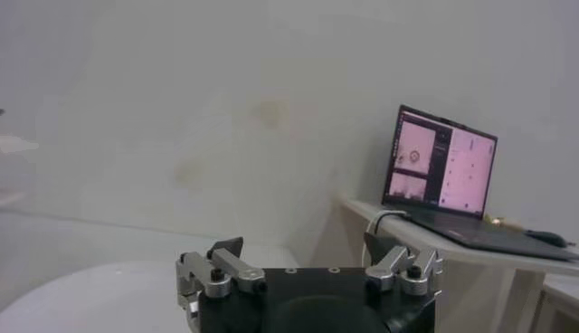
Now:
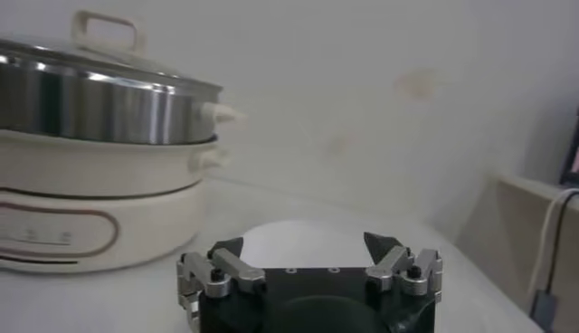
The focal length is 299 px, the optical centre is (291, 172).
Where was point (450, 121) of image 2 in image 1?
[296, 152]
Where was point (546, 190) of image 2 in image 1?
[369, 212]
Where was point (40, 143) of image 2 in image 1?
out of view
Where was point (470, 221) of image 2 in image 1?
[320, 242]
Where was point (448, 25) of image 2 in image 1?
[289, 66]
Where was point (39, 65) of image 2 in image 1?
out of view
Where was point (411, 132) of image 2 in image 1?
[261, 162]
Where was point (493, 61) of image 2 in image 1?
[328, 100]
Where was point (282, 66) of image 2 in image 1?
[121, 92]
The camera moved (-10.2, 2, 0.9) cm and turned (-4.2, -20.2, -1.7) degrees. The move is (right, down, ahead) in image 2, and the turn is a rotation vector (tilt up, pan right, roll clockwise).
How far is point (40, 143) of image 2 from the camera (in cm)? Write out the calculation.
In image 1: out of view, so can't triangulate
Depth ~ 26.3 cm
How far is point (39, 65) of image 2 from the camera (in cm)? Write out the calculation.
In image 1: out of view, so can't triangulate
Depth ~ 24.9 cm
